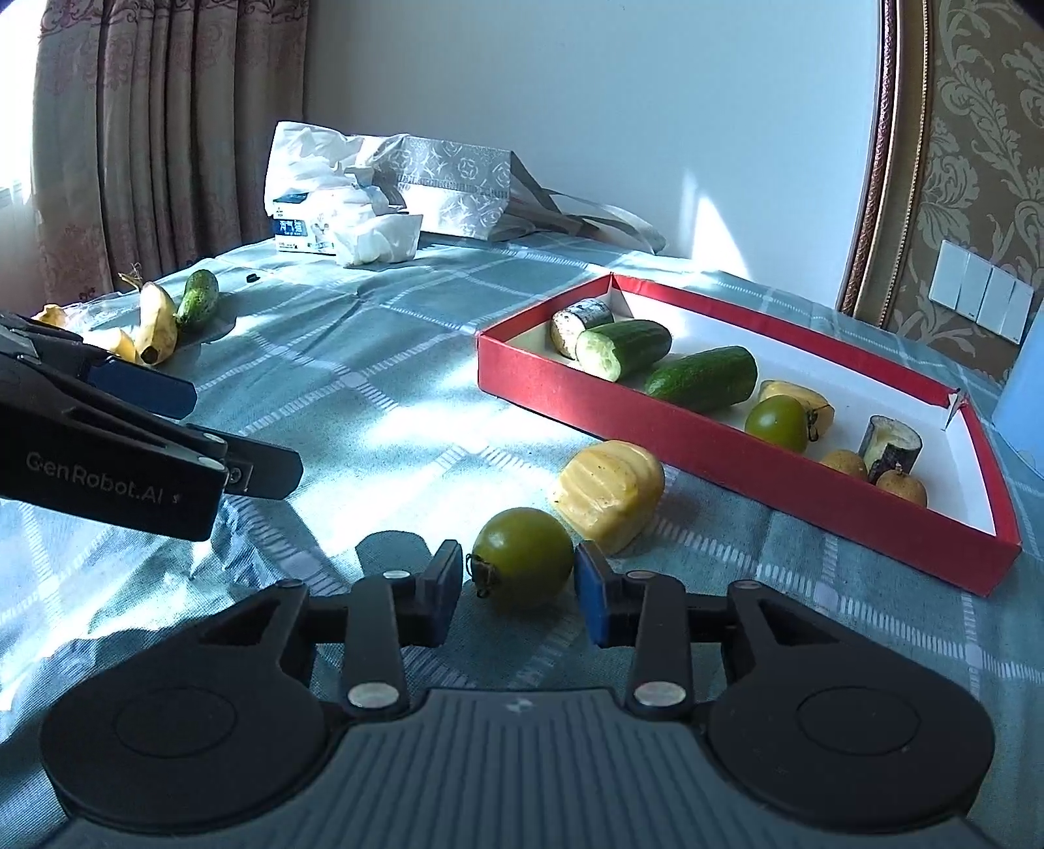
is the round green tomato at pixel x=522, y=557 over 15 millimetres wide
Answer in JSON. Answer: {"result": true}
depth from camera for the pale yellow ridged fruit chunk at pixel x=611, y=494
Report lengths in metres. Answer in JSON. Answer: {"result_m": 0.182}
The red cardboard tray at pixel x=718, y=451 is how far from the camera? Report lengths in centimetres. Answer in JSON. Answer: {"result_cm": 21.0}
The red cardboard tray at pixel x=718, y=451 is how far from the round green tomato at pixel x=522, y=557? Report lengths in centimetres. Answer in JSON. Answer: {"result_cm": 12.2}
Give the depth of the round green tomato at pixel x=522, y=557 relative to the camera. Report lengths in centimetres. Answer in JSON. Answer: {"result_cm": 13.2}
